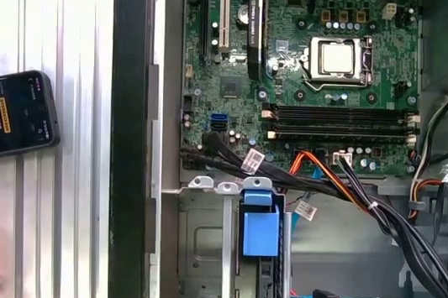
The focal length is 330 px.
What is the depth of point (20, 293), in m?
0.352
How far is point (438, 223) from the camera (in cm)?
28.3
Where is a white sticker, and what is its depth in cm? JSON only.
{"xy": [253, 161], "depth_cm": 27.2}
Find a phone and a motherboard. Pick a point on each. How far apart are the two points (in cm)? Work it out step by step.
Phone: pixel (28, 117), depth ≈ 33.5 cm
Motherboard: pixel (296, 69), depth ≈ 34.4 cm
Offset across the image ≈ 27.8 cm
Depth offset = 34.4 - 33.5 = 0.9 cm
Distance = √(offset across the image² + depth offset²) = √(27.8² + 0.9²) = 27.8 cm
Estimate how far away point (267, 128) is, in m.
0.330
